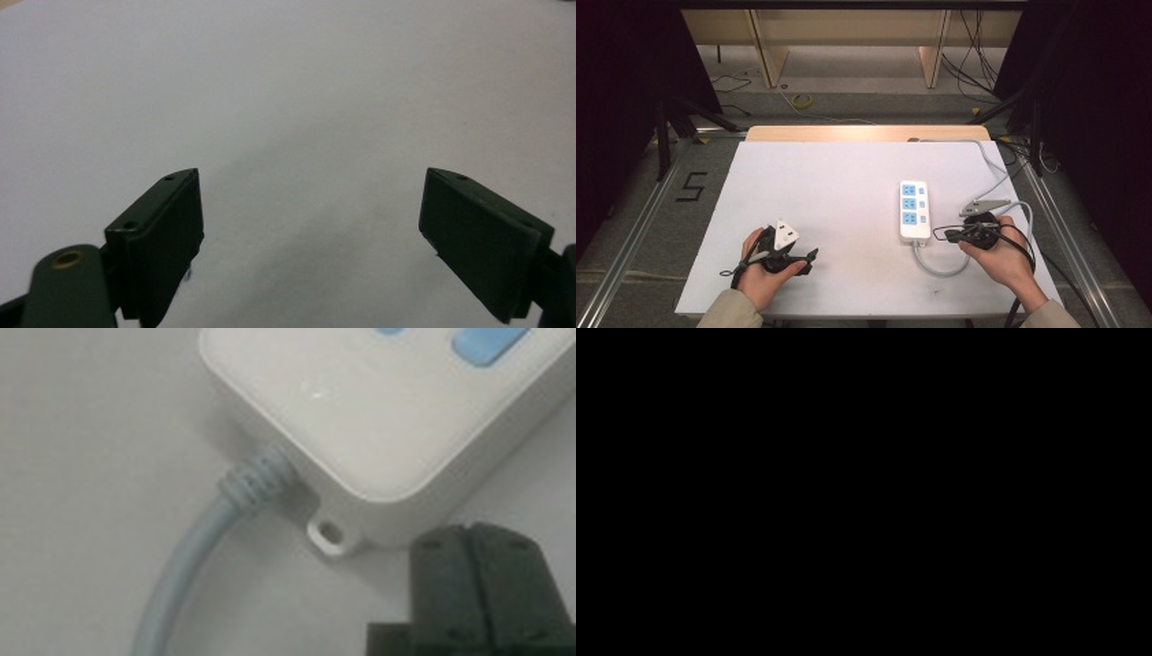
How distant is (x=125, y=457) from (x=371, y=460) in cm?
7.8

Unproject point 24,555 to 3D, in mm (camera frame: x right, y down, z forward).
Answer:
(-66, 17, 195)

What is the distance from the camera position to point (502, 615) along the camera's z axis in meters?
0.08

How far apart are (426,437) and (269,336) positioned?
0.05 metres

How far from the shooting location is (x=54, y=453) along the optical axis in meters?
0.21

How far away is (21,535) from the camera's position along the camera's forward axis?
0.648 feet

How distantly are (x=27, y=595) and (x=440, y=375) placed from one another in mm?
116

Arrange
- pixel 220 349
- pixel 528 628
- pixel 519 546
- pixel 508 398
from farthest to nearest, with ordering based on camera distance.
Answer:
pixel 220 349 → pixel 508 398 → pixel 519 546 → pixel 528 628

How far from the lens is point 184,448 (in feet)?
0.65

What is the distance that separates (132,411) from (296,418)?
64 millimetres

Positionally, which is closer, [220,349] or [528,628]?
[528,628]

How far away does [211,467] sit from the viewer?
0.20m

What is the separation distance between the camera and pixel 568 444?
0.17 m

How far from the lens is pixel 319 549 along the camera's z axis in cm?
17.7

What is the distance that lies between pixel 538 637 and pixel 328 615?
94 mm

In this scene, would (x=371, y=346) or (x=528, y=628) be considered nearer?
(x=528, y=628)

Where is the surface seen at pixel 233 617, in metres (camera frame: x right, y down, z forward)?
(-0.012, 0.031, 0.175)

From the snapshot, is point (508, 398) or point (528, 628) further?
point (508, 398)

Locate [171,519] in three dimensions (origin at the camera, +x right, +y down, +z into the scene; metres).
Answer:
(-0.029, 0.007, 0.190)

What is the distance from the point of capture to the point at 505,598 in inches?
3.46

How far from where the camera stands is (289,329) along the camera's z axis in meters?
0.17

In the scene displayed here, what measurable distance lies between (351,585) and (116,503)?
0.220ft

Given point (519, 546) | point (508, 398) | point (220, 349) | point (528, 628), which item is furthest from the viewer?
point (220, 349)
